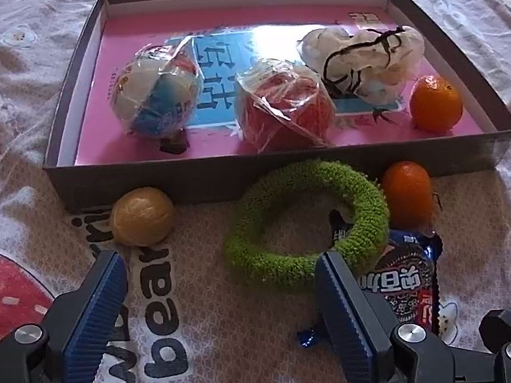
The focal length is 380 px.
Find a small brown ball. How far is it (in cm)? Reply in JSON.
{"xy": [142, 219], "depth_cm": 18.0}
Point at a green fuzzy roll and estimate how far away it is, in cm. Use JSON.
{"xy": [276, 191], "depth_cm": 18.8}
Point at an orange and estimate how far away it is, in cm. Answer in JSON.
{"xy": [434, 101], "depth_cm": 22.7}
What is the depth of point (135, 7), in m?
0.344
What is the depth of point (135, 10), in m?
0.345
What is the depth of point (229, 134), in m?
0.242
